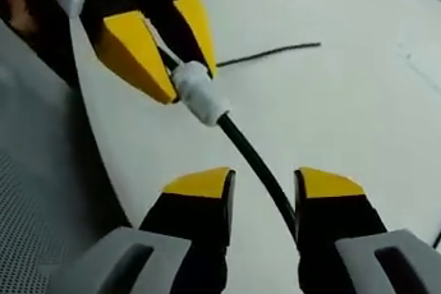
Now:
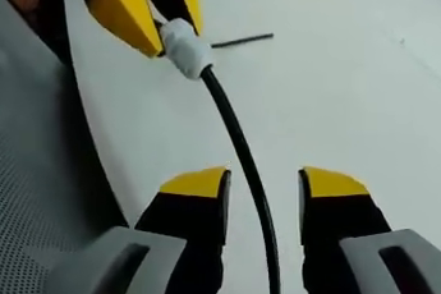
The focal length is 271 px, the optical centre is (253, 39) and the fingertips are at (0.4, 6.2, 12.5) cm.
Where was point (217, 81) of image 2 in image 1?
[235, 126]
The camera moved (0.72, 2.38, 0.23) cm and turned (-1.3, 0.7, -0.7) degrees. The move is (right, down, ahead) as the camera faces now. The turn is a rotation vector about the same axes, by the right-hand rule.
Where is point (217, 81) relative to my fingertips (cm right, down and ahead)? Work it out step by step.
In image 1: (235, 126)
Lens distortion: too large to triangulate
Depth ≈ 12.2 cm
Right of the camera = (x − centre x) × depth ÷ focal length = (217 − 253) × 12.2 ÷ 271 = -1.6 cm
Down from the camera = (y − centre y) × depth ÷ focal length = (81 − 39) × 12.2 ÷ 271 = 1.9 cm
Offset = (right, down, depth) − fingertips = (-1.6, 1.9, 12.2) − (0.4, 6.2, 12.5) = (-2.0, -4.3, -0.3) cm
Between the fingers? no
